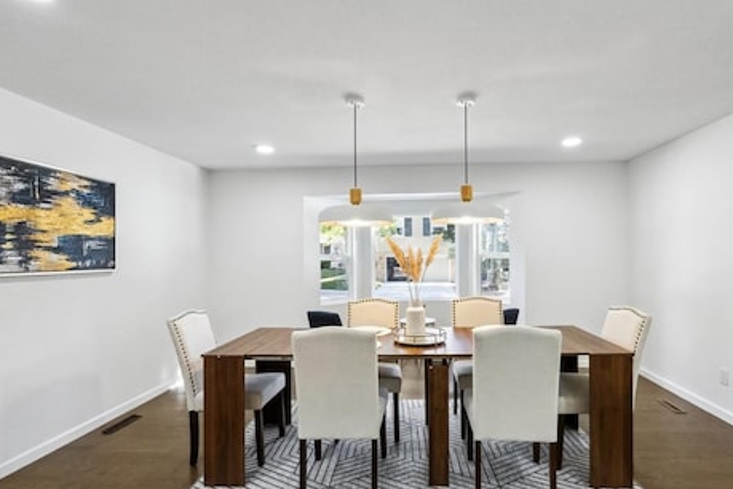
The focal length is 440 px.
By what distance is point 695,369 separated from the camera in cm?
348

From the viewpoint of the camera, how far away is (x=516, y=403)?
2.21m

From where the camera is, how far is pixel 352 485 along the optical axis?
8.23 ft

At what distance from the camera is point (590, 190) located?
470 cm

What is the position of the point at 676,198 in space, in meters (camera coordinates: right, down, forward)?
(2.78, -0.41, 3.72)

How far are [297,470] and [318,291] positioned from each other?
293 centimetres

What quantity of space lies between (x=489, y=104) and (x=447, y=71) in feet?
2.16

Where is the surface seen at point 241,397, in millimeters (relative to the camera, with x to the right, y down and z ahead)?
(-687, 857, 2545)

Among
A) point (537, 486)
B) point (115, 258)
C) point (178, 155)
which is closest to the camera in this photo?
point (537, 486)

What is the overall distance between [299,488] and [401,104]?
2.40 metres

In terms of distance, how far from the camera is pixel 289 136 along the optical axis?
3.81m

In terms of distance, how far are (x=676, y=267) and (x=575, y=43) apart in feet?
8.91

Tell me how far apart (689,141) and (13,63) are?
15.4ft

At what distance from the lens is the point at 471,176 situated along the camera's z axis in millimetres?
4855

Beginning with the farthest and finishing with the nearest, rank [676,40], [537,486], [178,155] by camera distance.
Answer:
[178,155], [537,486], [676,40]

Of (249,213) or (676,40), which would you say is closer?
(676,40)

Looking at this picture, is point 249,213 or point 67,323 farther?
point 249,213

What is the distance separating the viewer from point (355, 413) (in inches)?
91.8

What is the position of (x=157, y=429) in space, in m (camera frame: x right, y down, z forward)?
(-1.55, 1.38, 3.44)

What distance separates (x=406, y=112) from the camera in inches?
122

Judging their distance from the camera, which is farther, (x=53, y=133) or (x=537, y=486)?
(x=53, y=133)

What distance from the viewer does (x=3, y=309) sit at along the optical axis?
2810 millimetres

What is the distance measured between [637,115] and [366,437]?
291 cm
